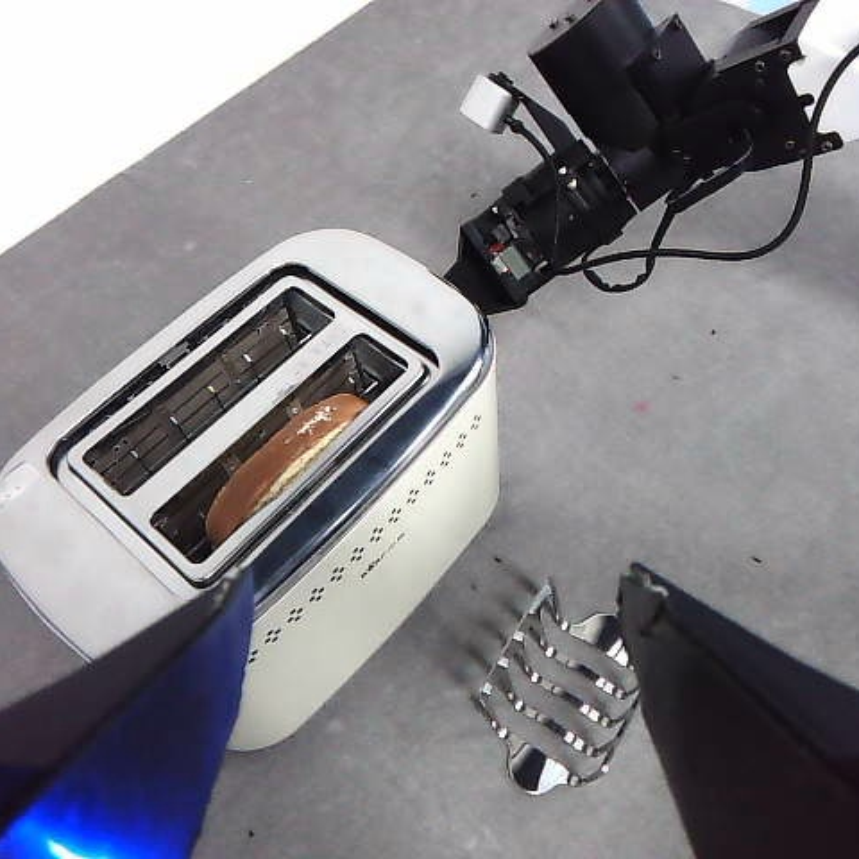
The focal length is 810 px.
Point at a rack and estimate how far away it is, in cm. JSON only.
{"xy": [555, 704], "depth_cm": 48.6}
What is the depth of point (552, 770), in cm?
46.7
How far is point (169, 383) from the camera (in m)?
0.41
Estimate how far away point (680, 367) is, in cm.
61.0
